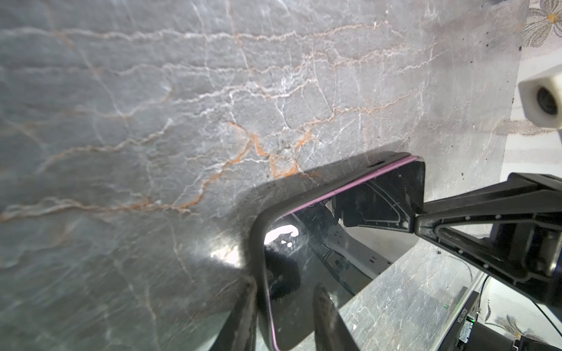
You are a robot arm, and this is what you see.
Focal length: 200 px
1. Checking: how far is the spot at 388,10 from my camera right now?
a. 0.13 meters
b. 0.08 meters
a.
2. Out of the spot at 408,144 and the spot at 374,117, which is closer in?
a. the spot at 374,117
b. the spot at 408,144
a.
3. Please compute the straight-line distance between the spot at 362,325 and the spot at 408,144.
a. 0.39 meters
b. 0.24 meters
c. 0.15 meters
c.
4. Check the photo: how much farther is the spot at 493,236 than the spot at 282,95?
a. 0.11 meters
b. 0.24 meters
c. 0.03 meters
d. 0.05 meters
d.
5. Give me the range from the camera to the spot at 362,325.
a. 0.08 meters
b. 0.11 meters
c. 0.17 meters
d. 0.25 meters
c.
